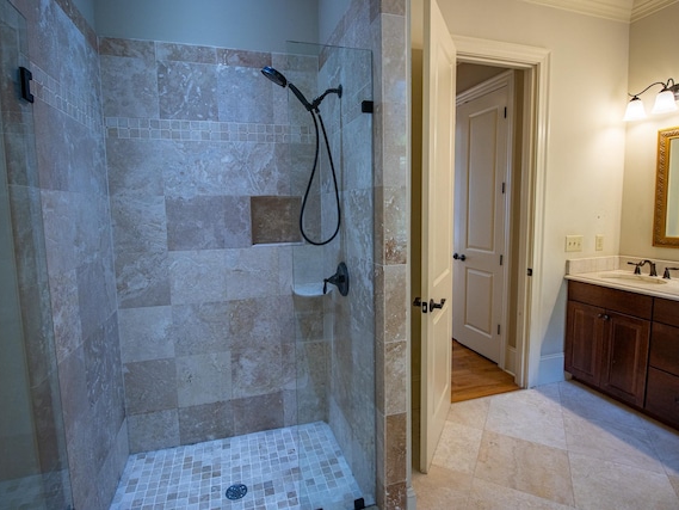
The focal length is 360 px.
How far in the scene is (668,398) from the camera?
7.10 feet

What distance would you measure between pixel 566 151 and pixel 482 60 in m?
0.95

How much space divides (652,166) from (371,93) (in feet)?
8.15

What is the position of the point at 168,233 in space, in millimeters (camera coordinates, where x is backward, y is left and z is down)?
(-2029, 980, -124)

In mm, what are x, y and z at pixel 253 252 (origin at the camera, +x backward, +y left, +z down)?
(-2189, 531, -15)

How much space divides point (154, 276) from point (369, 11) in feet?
5.66

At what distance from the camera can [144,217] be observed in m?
1.98

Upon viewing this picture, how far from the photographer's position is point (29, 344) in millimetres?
1180

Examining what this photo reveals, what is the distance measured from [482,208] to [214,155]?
7.70 feet

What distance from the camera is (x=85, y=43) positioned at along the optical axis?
5.51 ft

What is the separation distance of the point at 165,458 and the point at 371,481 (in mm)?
1226

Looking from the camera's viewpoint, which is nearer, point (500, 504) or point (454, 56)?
point (500, 504)

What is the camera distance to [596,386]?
8.62 feet

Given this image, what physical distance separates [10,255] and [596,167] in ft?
11.5

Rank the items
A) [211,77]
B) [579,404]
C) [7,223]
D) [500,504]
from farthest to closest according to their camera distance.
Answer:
1. [579,404]
2. [211,77]
3. [500,504]
4. [7,223]

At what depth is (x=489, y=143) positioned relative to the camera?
3.08 meters

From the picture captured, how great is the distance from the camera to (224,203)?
2.10m

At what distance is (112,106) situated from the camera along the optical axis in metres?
1.89

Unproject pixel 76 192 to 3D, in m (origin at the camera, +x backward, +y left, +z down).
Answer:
(-1.52, 1.14, -0.27)

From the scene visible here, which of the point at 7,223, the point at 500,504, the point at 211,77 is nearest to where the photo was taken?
the point at 7,223

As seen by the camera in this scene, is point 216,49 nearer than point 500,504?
No

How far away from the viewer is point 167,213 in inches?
79.4

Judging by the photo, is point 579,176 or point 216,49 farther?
point 579,176
